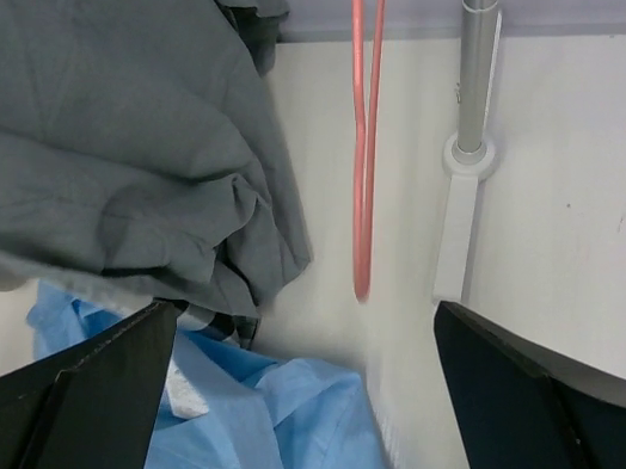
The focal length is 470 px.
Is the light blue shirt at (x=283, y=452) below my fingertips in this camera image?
Yes.
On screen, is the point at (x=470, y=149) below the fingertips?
No.
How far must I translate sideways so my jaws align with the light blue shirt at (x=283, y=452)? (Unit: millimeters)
I'd say 21mm left.
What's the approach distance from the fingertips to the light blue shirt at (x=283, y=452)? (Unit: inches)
2.2in along the approach axis.
